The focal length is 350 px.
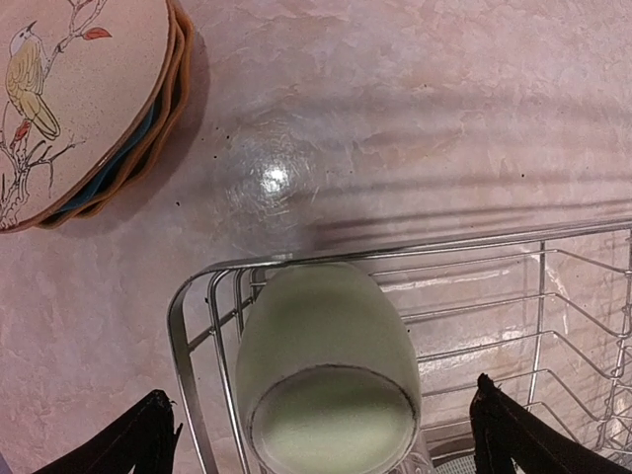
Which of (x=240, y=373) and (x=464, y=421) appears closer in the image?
(x=240, y=373)

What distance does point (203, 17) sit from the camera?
0.212 metres

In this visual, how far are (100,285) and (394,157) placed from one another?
0.231 meters

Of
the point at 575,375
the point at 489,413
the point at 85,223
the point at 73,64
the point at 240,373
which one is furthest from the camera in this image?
the point at 575,375

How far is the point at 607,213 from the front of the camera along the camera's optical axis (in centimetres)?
23.1

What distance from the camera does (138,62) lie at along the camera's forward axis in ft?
0.521

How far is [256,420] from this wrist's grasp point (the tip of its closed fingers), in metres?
0.021

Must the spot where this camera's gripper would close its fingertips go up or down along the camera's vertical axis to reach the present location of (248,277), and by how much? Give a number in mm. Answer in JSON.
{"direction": "up", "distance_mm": 24}

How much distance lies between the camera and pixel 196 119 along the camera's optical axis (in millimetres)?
218

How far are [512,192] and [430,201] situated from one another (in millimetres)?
67

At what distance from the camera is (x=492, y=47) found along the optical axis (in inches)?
8.61

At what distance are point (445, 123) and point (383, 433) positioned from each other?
0.655ft

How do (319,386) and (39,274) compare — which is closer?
(319,386)

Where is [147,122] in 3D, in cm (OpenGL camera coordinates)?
(-9.2, 6.3, -16.8)

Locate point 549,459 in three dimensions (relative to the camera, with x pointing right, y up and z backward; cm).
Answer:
(5.0, -4.7, -5.2)

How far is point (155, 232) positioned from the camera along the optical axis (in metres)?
0.223

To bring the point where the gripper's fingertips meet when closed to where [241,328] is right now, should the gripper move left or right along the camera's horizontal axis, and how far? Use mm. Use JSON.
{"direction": "left", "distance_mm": 53}

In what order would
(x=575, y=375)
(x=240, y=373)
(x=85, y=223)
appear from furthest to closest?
1. (x=575, y=375)
2. (x=85, y=223)
3. (x=240, y=373)

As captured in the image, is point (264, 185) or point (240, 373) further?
point (264, 185)

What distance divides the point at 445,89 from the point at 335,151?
9.3 cm

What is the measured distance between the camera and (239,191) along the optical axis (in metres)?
0.223

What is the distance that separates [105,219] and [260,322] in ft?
0.544

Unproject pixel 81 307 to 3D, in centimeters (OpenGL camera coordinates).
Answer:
(-18.4, -5.5, -22.6)

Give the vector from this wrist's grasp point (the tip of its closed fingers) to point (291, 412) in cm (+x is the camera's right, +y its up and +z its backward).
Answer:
(-0.9, -0.2, -0.3)

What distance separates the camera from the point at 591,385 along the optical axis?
0.245 m

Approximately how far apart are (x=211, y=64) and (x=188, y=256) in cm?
13.4

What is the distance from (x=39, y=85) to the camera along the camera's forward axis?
6.18 inches
